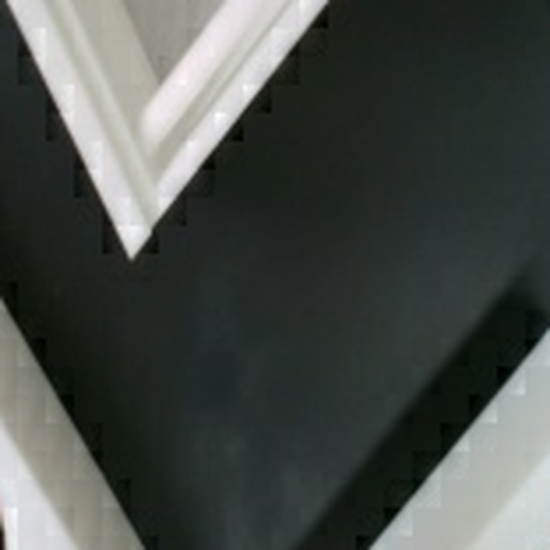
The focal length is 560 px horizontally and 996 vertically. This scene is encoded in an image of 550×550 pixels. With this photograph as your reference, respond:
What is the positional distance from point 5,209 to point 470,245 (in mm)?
164

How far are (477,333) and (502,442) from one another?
23mm

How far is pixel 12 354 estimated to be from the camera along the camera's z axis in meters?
0.188

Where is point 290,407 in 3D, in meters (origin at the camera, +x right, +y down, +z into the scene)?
(0.006, 0.028, 0.210)

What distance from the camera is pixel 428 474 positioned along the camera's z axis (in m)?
0.219

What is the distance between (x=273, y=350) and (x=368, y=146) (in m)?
0.054

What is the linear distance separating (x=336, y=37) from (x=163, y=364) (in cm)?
9.0

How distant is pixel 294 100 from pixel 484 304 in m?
0.083

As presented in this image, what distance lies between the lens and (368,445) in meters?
0.215

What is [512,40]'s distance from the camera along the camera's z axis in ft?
0.629

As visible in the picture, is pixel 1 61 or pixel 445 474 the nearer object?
pixel 1 61

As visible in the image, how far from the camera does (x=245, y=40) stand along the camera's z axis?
133 millimetres

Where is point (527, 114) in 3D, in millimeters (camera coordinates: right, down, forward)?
(87, -31, 197)

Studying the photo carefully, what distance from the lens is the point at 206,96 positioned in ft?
0.445

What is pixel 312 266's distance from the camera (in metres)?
0.200

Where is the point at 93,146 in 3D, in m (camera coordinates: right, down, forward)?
(-0.042, -0.017, 0.126)

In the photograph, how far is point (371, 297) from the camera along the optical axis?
20.4 cm

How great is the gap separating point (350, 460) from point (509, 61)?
0.321 ft

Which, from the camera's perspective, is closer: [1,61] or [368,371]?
[1,61]

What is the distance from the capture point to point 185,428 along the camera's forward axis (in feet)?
0.681
